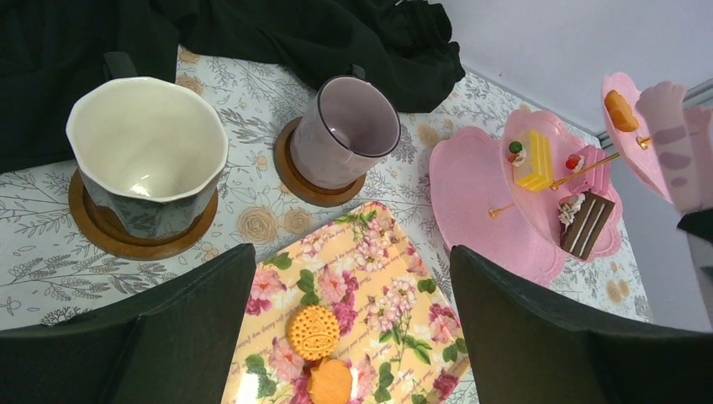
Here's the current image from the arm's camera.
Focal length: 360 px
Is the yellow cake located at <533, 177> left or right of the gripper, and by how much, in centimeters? 19.4 cm to the right, more or less.
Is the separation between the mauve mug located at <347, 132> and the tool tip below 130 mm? Nope
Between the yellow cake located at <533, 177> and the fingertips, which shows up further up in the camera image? In the camera image, the yellow cake located at <533, 177> appears further up.
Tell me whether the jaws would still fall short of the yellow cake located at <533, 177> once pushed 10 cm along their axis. Yep
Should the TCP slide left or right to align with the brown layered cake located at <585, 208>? I'd say right.
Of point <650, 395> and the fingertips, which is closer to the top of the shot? The fingertips are closer to the top edge than point <650, 395>.
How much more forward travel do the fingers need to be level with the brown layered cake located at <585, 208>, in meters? Roughly 0.167 m ahead of the tips.
